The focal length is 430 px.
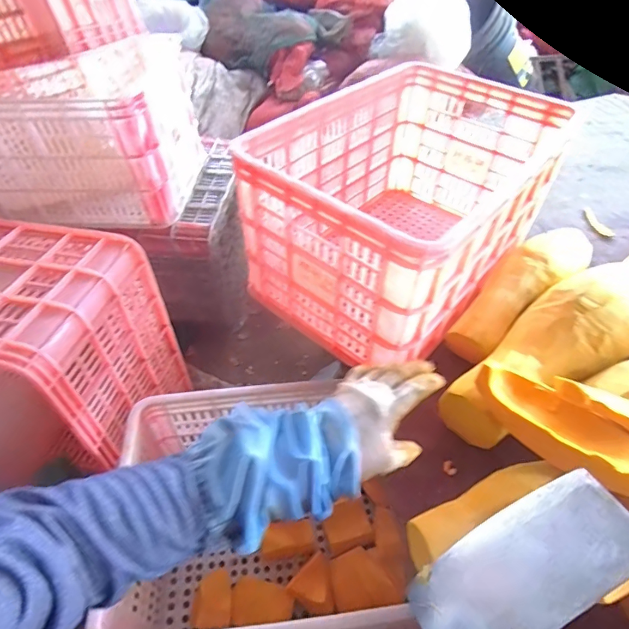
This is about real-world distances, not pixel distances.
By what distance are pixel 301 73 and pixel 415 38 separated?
443mm

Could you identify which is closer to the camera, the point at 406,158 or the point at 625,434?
the point at 625,434

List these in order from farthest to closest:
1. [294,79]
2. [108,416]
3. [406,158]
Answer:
[294,79]
[406,158]
[108,416]

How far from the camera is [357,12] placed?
1.777m

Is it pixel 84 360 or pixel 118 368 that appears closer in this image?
pixel 84 360

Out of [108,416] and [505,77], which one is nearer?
[108,416]

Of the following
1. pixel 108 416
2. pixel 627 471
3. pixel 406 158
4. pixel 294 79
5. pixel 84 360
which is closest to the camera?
pixel 627 471

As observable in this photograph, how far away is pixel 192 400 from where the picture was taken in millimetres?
754

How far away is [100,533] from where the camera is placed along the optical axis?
0.318 metres

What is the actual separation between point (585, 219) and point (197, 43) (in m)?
1.634

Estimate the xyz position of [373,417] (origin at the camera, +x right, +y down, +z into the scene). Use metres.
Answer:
(0.057, 0.100, 0.417)

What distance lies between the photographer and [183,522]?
1.148 ft

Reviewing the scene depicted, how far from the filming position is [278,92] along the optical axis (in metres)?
1.705

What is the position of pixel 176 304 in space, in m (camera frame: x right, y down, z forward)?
(-0.382, -0.028, 1.194)

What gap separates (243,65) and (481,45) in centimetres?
97.9

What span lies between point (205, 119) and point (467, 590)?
1693mm

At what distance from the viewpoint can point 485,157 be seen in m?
0.864

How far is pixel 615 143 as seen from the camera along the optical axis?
1.208 m

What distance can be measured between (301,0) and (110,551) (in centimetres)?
229.1

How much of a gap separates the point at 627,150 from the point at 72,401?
1.456 meters

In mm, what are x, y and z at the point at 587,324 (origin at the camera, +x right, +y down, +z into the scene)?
(387, 14, 608)

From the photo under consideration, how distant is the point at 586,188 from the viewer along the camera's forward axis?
1.066 metres

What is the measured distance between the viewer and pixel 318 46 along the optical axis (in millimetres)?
1792
